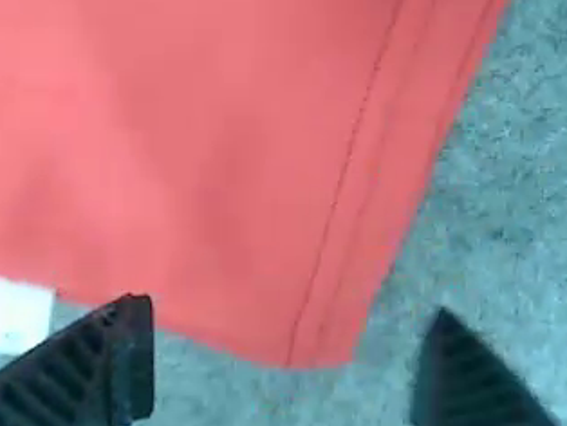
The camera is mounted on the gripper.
- If you measured straight from the point at (192,318) to the point at (230,388) with a ruler, what would you get?
- roughly 25mm
- Camera-to-point at (531,325) range?
- That's 227mm.
- Estimate how far the point at (136,233) lies from the point at (533,365) in the physical scene.
- About 115mm, straight-line.
- Determine the distance from the point at (531,246) to the point at (531,325).
- 24mm
